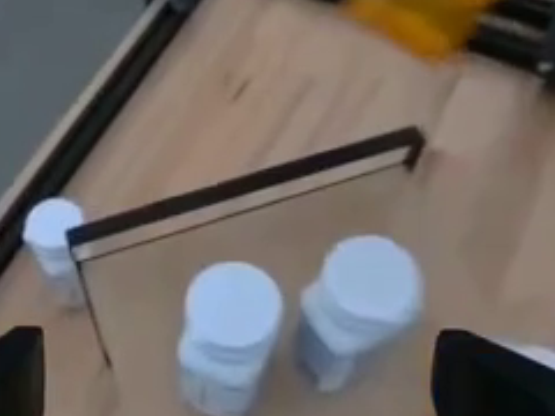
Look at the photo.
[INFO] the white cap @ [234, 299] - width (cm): 3.9
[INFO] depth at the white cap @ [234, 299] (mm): 305
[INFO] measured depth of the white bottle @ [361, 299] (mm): 295
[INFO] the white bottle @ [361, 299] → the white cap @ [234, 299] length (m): 0.051
